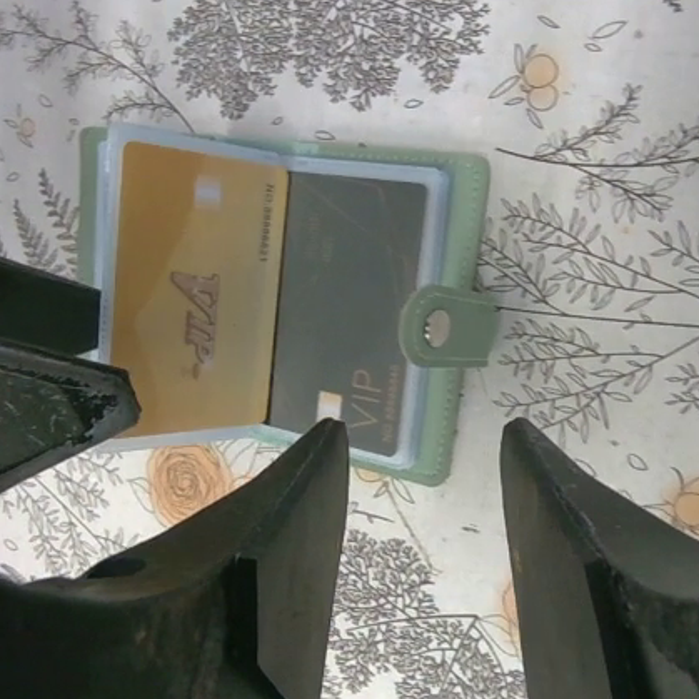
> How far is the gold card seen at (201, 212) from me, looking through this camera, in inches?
Approx. 8.8in
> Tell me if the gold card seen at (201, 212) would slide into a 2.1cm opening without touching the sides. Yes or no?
No
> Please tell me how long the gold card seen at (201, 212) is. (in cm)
Approx. 8.8cm
